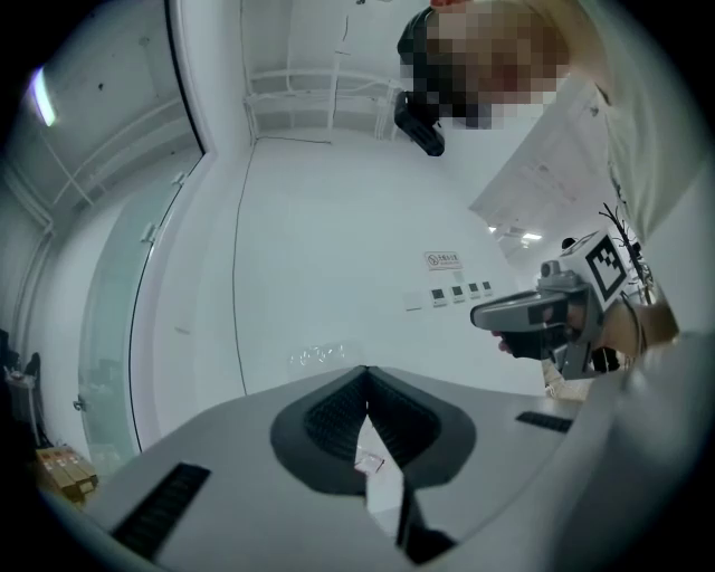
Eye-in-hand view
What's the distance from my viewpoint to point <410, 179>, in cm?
123.7 cm
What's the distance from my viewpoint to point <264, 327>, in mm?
625 mm
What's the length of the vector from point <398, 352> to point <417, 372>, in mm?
128 mm
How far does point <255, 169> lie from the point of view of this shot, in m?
0.989 m
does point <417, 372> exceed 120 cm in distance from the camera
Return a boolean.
false
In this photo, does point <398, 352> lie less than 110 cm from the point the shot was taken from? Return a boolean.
true
